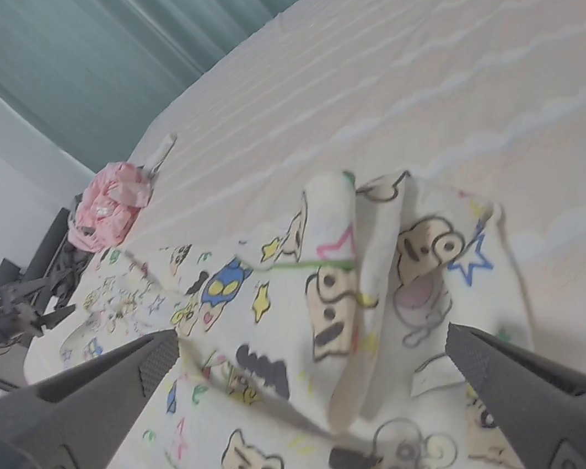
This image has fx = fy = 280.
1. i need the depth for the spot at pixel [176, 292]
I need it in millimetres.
about 295 millimetres
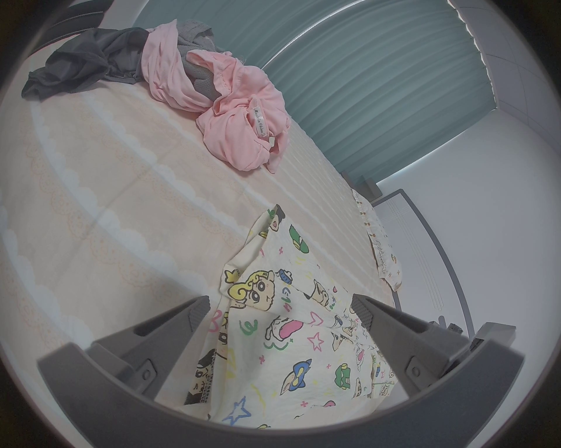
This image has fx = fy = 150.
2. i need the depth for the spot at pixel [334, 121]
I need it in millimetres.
about 1165 millimetres
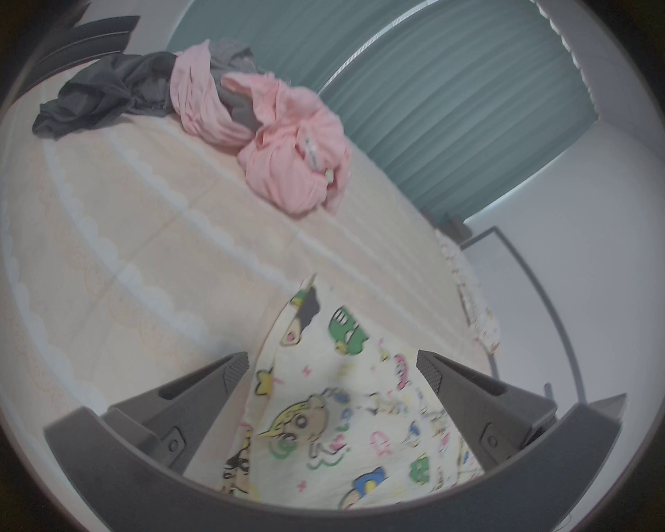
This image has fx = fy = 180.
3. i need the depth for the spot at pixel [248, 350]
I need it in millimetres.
about 115 millimetres
